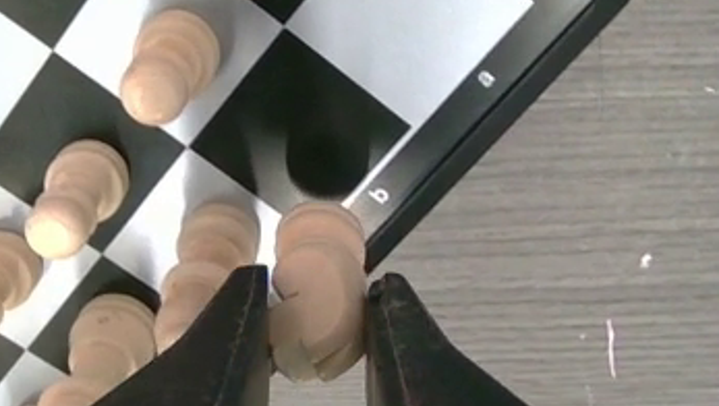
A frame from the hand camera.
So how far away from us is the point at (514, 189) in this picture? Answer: The camera is 7.8 inches from the point at (514, 189).
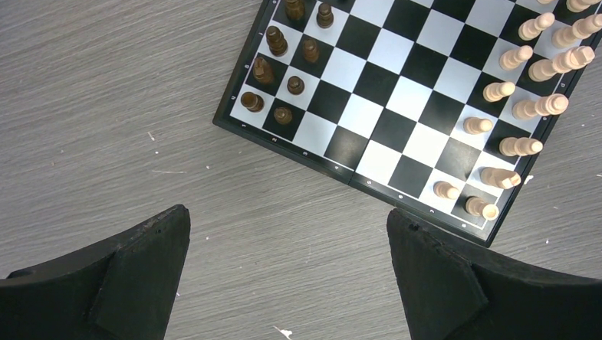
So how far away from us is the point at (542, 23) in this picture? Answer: The camera is 10.5 inches from the point at (542, 23).
